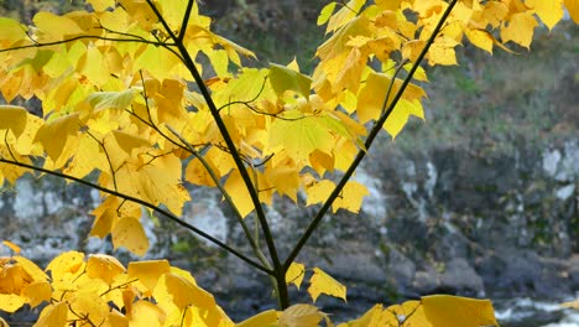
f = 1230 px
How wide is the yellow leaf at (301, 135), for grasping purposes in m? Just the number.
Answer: 0.11
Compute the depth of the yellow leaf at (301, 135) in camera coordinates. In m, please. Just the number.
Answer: 2.10
